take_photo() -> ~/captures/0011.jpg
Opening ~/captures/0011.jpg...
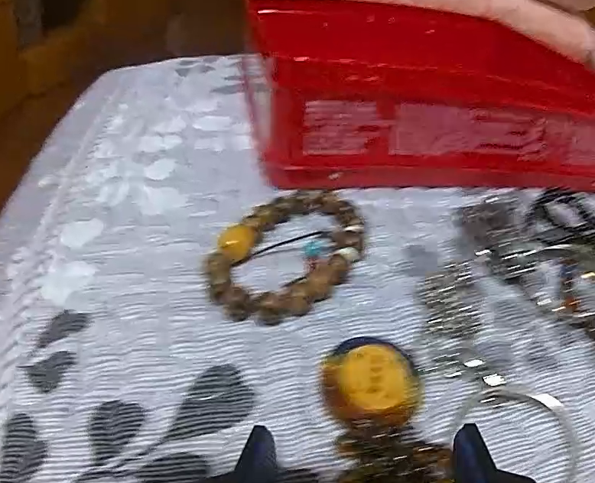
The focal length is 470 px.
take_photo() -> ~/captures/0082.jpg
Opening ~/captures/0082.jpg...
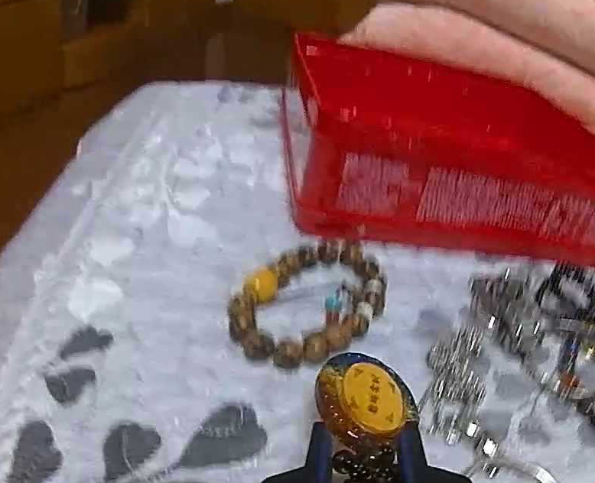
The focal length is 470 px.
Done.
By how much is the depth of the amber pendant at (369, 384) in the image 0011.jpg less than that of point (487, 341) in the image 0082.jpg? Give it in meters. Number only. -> 0.064
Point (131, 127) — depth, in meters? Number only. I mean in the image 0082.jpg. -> 0.338
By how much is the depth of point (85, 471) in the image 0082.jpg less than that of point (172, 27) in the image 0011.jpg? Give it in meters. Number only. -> 2.465
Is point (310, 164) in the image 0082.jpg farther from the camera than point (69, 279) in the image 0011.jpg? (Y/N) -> Y
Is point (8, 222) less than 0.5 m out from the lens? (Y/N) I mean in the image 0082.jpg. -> N
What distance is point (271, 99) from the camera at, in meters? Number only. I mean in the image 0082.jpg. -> 0.427
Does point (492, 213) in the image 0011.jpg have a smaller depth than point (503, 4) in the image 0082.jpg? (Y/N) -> Y
